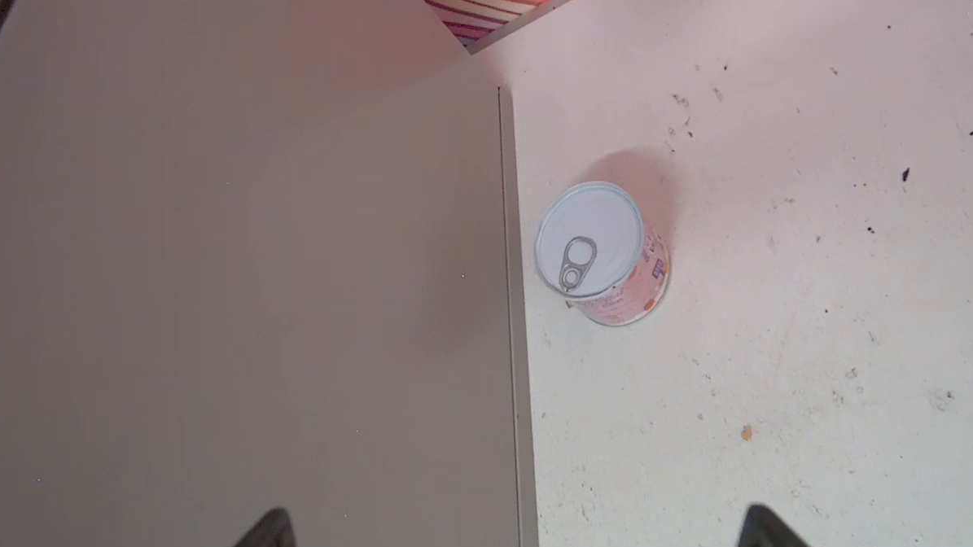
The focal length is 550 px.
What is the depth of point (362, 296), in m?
0.282
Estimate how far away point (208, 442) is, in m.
0.193
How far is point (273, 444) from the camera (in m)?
0.215
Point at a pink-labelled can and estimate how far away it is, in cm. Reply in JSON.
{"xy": [601, 255], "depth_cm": 33.7}
